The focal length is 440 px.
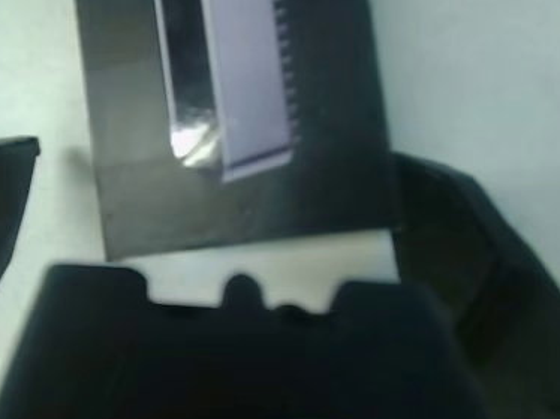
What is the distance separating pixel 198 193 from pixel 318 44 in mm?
41

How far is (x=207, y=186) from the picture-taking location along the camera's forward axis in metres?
0.096

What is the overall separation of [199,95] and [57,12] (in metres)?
0.058

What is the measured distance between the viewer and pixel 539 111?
12.6cm

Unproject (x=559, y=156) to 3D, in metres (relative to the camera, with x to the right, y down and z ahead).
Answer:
(0.072, -0.014, 0.128)

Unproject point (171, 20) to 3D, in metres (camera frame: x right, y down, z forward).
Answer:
(-0.024, -0.042, 0.093)

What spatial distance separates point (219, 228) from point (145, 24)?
0.048 meters

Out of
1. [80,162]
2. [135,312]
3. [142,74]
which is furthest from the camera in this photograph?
[80,162]

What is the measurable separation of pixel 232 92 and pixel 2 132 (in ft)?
0.240

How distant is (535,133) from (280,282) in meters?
0.077

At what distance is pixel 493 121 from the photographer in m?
0.126

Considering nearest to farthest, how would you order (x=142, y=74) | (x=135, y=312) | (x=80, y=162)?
1. (x=135, y=312)
2. (x=142, y=74)
3. (x=80, y=162)

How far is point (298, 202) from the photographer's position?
0.097 m

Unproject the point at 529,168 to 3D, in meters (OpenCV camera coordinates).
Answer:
(0.065, -0.011, 0.128)

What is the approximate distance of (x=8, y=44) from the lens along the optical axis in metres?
0.114

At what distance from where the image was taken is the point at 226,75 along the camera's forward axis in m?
0.094

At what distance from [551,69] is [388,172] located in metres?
0.061

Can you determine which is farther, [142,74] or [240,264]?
[240,264]

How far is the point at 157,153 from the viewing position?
0.312ft

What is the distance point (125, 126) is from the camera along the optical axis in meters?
0.095

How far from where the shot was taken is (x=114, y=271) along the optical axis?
2.24 inches

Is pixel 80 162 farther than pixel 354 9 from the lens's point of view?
Yes
